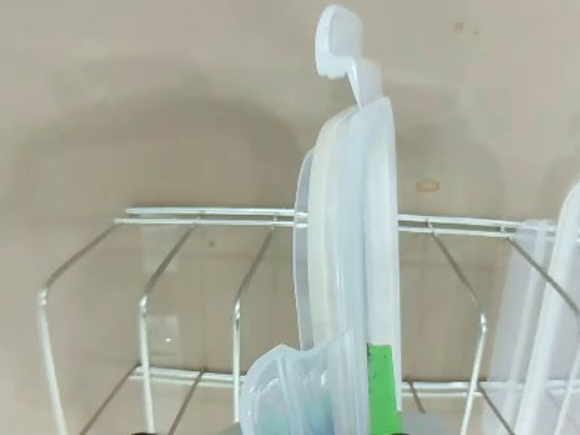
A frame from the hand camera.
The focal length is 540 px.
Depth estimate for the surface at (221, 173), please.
The surface at (221, 173) appears at a camera distance of 25.9 centimetres.

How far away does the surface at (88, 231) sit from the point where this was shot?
In camera coordinates, the surface at (88, 231) has a depth of 26.8 centimetres.

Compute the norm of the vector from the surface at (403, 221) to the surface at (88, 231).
Taking depth into account, the surface at (403, 221) and the surface at (88, 231) are 16.0 centimetres apart.

